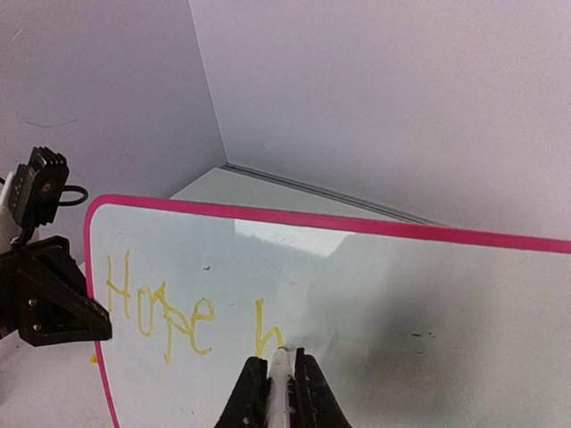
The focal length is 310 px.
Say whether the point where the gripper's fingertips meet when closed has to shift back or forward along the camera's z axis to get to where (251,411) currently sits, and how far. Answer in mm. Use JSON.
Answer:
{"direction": "back", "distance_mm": 31}

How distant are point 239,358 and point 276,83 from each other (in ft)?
1.765

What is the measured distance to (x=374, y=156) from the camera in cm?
51.9

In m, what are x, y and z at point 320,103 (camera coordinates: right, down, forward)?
(0.076, -0.200, 0.530)

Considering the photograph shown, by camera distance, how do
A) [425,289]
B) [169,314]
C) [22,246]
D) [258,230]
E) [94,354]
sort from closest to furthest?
[425,289]
[258,230]
[169,314]
[22,246]
[94,354]

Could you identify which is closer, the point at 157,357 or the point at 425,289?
the point at 425,289

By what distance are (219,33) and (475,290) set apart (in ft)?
2.170

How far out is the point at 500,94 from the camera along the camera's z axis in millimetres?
320

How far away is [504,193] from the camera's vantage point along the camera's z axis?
15.33 inches

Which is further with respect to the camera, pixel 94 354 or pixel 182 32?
pixel 182 32

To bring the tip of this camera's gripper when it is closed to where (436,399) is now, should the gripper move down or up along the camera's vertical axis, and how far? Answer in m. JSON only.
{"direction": "down", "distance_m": 0.032}

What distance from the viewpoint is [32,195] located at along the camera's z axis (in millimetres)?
157

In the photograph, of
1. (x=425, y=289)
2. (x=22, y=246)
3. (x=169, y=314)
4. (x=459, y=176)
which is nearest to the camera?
(x=425, y=289)

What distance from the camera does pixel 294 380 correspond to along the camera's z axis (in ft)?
0.261

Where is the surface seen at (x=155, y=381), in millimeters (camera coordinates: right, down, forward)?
(-77, 105, 163)

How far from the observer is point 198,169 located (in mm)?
748

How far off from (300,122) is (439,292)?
52.2 cm

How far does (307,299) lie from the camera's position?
0.125 metres

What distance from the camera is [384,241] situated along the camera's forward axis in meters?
0.114

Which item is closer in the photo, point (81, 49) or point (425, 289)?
point (425, 289)

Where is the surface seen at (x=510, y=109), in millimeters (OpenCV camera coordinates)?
(318, -144, 321)

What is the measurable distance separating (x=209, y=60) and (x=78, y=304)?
0.631m

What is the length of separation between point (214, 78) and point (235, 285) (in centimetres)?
64.7

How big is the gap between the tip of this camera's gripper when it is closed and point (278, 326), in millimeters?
37

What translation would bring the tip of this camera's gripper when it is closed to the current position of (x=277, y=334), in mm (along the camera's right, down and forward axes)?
(-3, 3, 37)

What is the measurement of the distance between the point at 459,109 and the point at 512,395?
1.298 ft

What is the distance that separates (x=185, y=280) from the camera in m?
0.146
